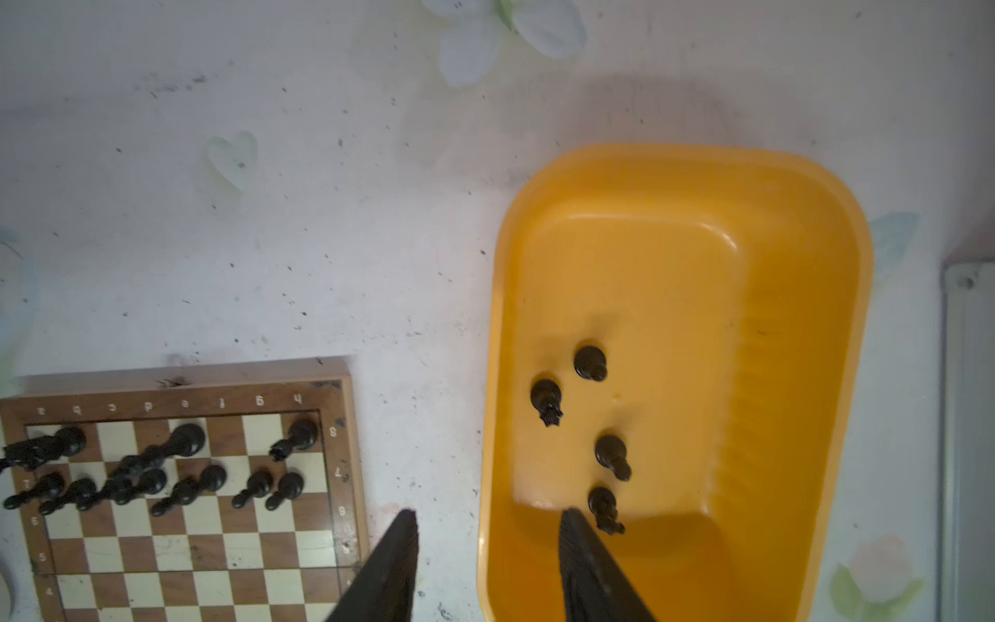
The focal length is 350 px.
Question: Sweeping left in the camera image, does the gripper travel away from or toward the black pawn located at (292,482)? Answer in JSON.
Answer: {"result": "toward"}

Question: Would shoving the black pawn rightward bring it closer to the middle of the picture? Answer in JSON.
Answer: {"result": "yes"}

